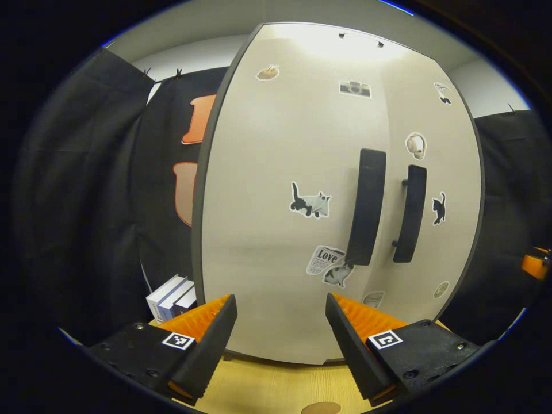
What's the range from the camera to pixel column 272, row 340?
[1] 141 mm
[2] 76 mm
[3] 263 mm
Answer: 3
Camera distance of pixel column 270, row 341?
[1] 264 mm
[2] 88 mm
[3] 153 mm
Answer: 1
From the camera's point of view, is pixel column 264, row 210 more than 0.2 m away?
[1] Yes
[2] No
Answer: 1
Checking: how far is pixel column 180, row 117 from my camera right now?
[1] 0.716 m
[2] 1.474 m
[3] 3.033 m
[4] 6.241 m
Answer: 1
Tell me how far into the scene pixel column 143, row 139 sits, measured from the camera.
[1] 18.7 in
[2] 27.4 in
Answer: 2
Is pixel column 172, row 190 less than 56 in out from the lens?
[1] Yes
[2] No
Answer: 1
